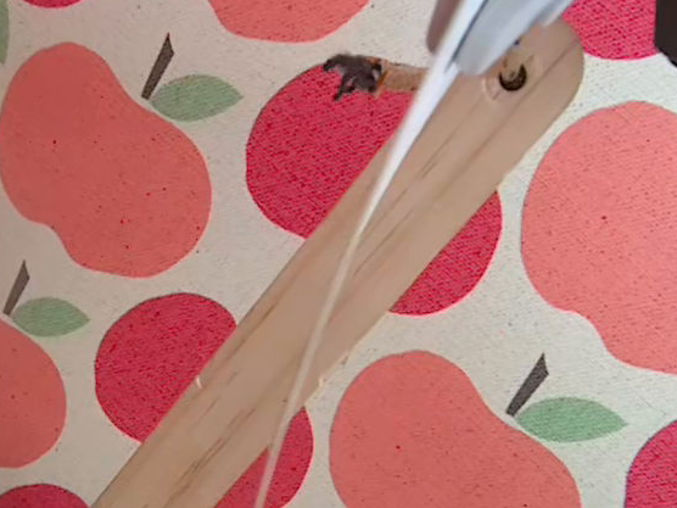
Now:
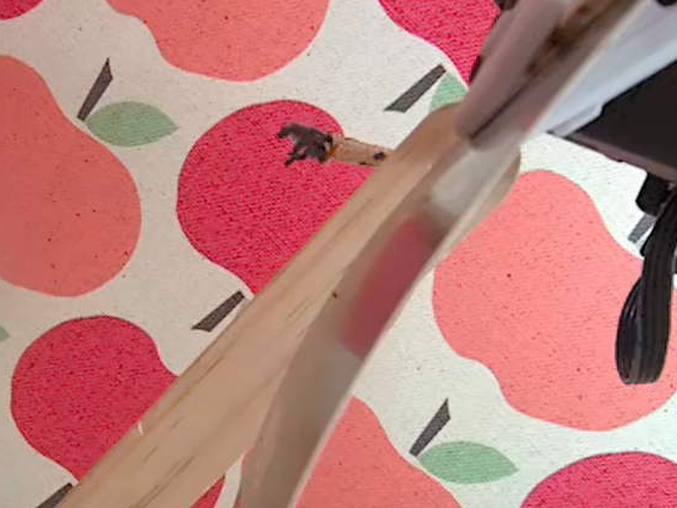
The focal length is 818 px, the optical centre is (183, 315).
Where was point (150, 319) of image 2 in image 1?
[226, 293]
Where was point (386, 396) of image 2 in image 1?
[477, 355]
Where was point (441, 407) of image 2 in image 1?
[537, 363]
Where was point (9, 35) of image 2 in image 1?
[70, 22]
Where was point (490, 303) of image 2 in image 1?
[584, 249]
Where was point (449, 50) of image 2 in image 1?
out of view
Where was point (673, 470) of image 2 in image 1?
out of view
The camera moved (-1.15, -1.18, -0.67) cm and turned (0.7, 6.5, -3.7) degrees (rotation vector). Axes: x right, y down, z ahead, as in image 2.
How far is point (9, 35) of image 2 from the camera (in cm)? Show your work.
Match in image 1: (70, 22)
Lens distortion: small, but non-square pixels can throw off triangulation
Estimated depth ~ 61.6 cm
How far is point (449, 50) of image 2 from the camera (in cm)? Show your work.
Match in image 1: out of view, so can't triangulate
Estimated depth ~ 56.2 cm
